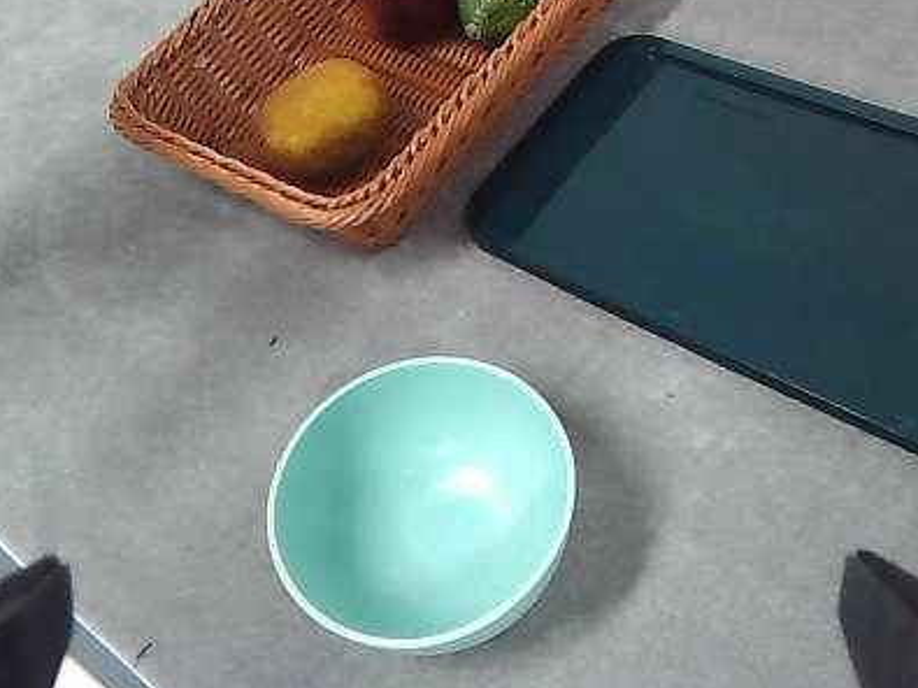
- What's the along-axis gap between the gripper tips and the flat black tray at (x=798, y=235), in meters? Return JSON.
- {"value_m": 0.364}
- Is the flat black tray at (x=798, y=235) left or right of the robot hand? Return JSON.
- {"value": "right"}
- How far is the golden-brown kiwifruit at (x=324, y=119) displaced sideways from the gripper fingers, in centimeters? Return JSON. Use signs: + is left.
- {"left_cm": 6.6}
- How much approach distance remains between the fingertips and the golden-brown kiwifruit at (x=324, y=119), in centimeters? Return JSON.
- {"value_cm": 43.1}
